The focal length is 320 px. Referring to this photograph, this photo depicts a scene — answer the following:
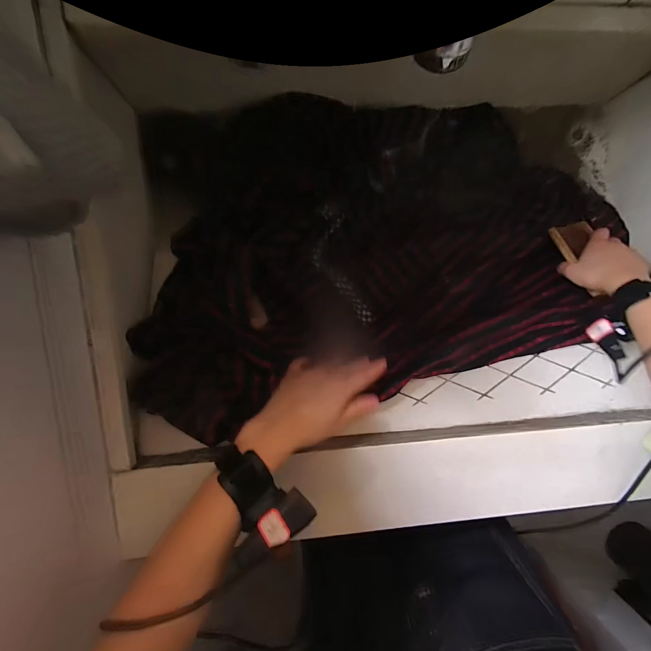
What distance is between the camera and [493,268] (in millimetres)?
468

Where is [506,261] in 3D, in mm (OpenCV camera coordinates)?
(278, -96, 471)

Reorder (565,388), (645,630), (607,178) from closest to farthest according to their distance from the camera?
(565,388), (607,178), (645,630)

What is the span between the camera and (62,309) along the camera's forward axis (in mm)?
313

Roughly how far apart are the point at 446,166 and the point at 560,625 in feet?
1.994

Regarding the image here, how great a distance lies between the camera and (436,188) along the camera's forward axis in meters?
0.505

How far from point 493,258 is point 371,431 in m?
0.318

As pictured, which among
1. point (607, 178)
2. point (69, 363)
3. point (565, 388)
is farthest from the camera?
point (607, 178)

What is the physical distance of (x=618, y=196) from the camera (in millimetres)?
470

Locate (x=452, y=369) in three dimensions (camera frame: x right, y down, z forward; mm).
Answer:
(175, 60, 418)

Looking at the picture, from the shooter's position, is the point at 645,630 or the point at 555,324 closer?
the point at 555,324

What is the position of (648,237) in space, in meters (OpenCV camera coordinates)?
(0.460, -0.124, 0.428)

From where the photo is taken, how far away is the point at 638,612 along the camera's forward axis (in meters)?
1.018

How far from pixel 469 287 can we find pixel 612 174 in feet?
0.973

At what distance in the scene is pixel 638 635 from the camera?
3.197 ft

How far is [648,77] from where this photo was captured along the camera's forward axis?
41.5 cm

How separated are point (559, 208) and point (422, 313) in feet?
0.957

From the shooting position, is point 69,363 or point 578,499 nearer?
point 69,363

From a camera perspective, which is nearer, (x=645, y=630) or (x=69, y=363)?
(x=69, y=363)

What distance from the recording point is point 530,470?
1.210 feet

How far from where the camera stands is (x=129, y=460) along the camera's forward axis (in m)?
0.367

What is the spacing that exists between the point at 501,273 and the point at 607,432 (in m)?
0.247

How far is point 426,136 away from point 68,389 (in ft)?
1.841
